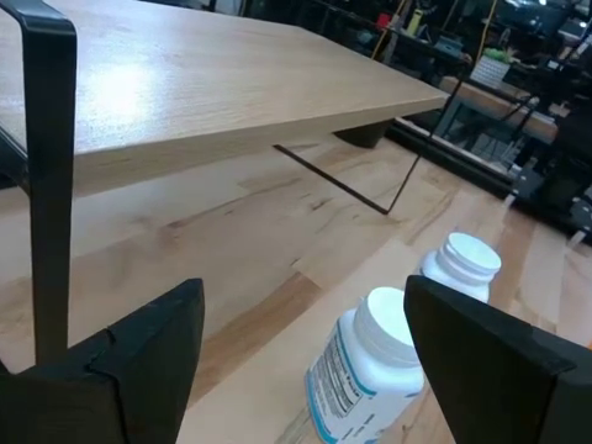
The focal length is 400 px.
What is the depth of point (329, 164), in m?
0.551
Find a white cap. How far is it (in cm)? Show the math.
Pixel: (380, 316)
Endpoints: (374, 290), (390, 363)
Size in the image = √((390 − 374)² + (363 − 290)²) = 75 px
Physical size ≈ 3.6 cm
Depth = focal length × physical size ÷ size in the image = 400 × 3.6 ÷ 75 = 19.2 cm
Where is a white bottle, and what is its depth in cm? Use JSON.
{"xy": [463, 265], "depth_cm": 26.9}
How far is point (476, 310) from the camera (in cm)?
8.2
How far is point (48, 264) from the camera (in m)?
0.116
